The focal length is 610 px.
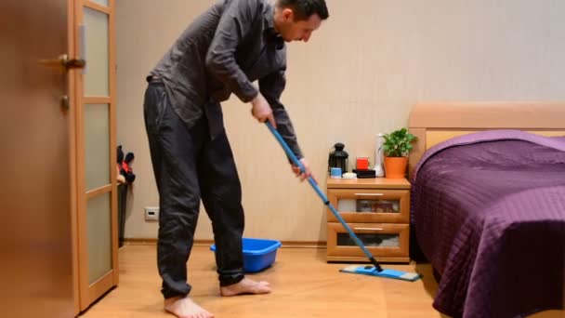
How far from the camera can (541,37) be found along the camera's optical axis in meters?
3.50

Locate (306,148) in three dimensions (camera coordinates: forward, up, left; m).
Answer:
(3.64, 0.06, -0.14)

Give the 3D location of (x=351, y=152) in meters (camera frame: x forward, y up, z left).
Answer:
(3.63, 0.04, -0.41)

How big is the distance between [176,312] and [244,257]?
2.36 feet

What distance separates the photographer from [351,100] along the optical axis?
361 cm

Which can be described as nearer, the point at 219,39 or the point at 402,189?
the point at 219,39

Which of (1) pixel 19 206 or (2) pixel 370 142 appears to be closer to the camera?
(1) pixel 19 206

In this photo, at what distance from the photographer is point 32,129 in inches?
73.3

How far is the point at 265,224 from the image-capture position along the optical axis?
3693 millimetres

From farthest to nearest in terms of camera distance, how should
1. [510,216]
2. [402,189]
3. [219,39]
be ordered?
[402,189] → [219,39] → [510,216]

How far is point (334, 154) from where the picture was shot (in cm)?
354

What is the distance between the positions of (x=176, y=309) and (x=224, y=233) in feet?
1.36

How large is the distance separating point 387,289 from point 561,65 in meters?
1.77

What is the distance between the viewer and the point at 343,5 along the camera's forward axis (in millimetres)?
3562

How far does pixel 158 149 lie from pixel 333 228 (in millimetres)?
1240

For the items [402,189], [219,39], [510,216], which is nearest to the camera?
[510,216]

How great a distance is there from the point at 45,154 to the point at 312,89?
1.95 m

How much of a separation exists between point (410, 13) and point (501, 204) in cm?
195

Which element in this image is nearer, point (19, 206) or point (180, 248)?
point (19, 206)

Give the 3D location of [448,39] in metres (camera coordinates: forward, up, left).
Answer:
(3.53, 0.69, -0.96)

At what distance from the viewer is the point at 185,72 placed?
234cm

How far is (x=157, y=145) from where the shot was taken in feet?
7.67

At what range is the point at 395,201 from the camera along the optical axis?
3.24 meters
